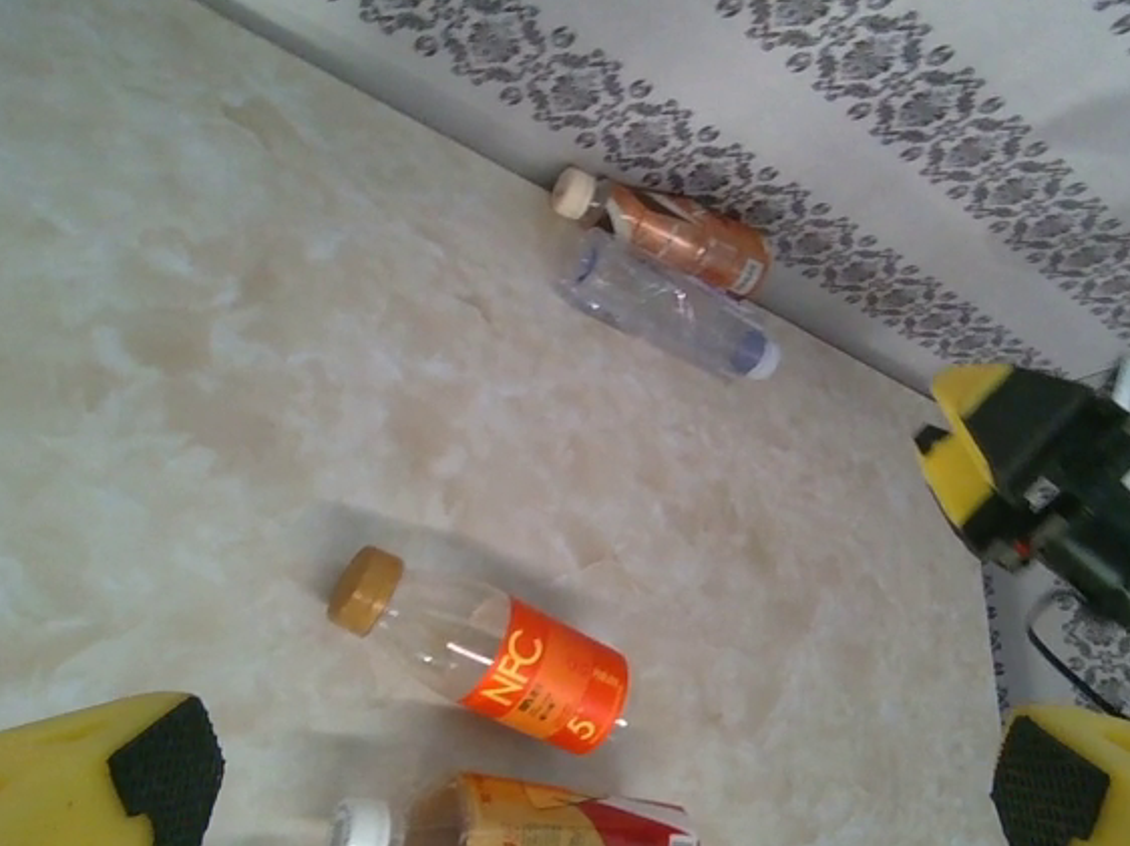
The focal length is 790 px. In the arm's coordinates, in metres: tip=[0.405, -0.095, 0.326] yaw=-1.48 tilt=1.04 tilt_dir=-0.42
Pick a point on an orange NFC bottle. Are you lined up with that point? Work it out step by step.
Orange NFC bottle: at (475, 644)
Spot straight below the gripper: (109, 765)
Gap right in the image ≈ 0.134 m
Gap up in the image ≈ 0.057 m
Image right, in the arm's axes = (cos(yaw), sin(yaw)) = (cos(-1.48), sin(-1.48)) = (0.091, -0.996)
Image up, in the arm's axes = (-sin(yaw), cos(yaw)) = (0.996, 0.091)
Move = gap right · image right + gap up · image up = 0.134 · (0.091, -0.996) + 0.057 · (0.996, 0.091) = (0.069, -0.128) m
Target = tip + move = (0.405, -0.095) + (0.069, -0.128) = (0.474, -0.223) m
Distance to move = √(0.069² + (-0.128)²) = 0.145 m
Lined up (within 0.02 m)? 0.145 ≥ 0.02, so no
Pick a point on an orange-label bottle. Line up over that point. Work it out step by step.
Orange-label bottle: at (555, 686)
Spot straight below the gripper: (109, 765)
Gap right in the image ≈ 0.174 m
Gap up in the image ≈ 0.039 m
Image right, in the arm's axes = (cos(yaw), sin(yaw)) = (cos(-1.48), sin(-1.48)) = (0.091, -0.996)
Image up, in the arm's axes = (-sin(yaw), cos(yaw)) = (0.996, 0.091)
Move = gap right · image right + gap up · image up = 0.174 · (0.091, -0.996) + 0.039 · (0.996, 0.091) = (0.055, -0.170) m
Target = tip + move = (0.405, -0.095) + (0.055, -0.170) = (0.460, -0.265) m
Distance to move = √(0.055² + (-0.170)²) = 0.179 m
Already lined up (within 0.02 m)? 0.179 ≥ 0.02, so no
